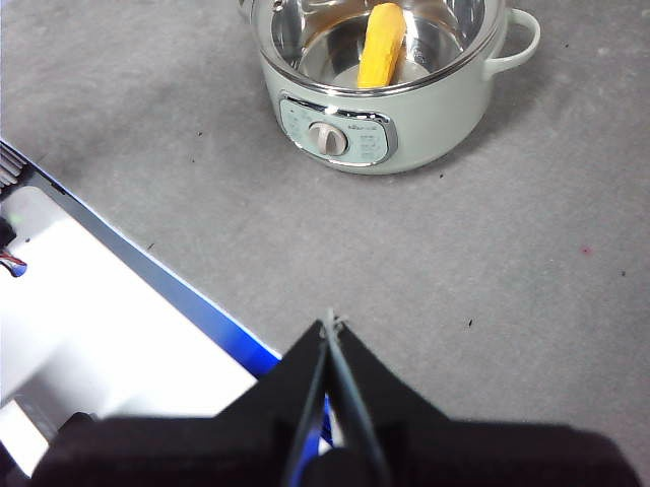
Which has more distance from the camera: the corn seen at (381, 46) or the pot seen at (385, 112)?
the corn
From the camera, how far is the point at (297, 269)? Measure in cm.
47.3 cm
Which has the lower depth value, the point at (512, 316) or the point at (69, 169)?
the point at (512, 316)
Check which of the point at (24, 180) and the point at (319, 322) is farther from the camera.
the point at (24, 180)
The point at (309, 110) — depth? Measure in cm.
41.9 cm
